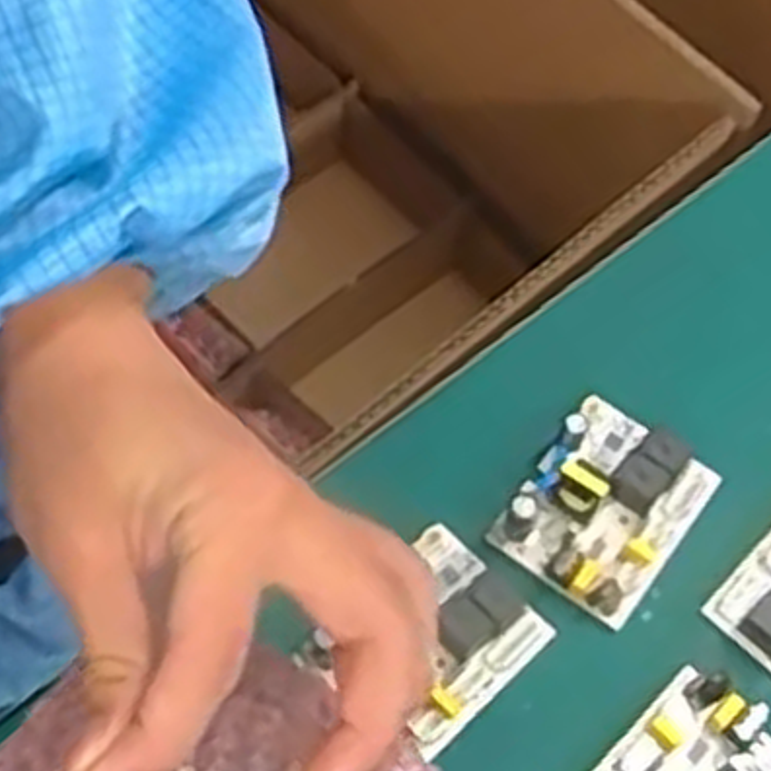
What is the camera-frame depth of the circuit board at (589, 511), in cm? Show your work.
Edge pixels: (662, 429), (553, 589)
Actual size across the line of sight ≈ 7.7 cm
Size in pixels = sqrt((662 - 553)^2 + (589 - 429)^2) = 194 px
Focal length ≈ 1410 px
Depth = focal length * actual size / size in pixels = 1410 * 7.7 / 194 = 56.0 cm
